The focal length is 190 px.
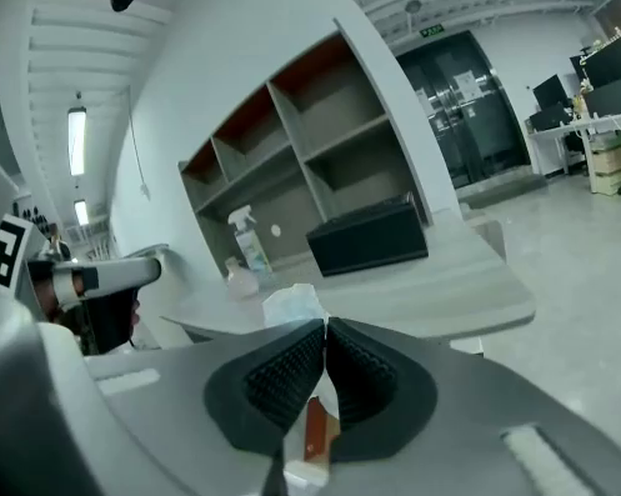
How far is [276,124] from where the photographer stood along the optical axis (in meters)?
0.591

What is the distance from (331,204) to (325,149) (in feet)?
0.547

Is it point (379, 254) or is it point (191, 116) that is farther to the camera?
point (191, 116)

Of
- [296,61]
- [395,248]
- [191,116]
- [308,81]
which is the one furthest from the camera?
[191,116]

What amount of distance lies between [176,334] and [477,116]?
4253 mm

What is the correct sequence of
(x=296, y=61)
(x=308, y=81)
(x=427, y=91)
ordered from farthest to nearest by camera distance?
(x=427, y=91), (x=308, y=81), (x=296, y=61)

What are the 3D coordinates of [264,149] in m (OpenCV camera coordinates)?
(-0.181, -0.369, 0.653)

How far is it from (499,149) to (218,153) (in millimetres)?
3380

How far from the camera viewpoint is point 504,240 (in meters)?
0.771

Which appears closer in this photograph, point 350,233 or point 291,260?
point 350,233

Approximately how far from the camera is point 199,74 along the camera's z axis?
2.203 ft

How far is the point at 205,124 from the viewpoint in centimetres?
75.4

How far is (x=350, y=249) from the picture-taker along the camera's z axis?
1.125 ft

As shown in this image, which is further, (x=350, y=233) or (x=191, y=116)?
(x=191, y=116)

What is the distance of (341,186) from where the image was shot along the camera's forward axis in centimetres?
57.8

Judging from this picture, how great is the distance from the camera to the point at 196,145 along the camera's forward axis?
2.725 ft

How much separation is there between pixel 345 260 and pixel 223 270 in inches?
27.07

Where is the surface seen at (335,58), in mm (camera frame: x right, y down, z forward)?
(59, -548, 390)

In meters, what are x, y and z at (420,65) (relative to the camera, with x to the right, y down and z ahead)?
(1.589, -2.712, 1.782)

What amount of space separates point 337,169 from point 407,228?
36.4 cm

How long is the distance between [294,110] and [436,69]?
310.5 centimetres

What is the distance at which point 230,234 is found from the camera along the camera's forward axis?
887 millimetres

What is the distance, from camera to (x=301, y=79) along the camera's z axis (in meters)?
0.456
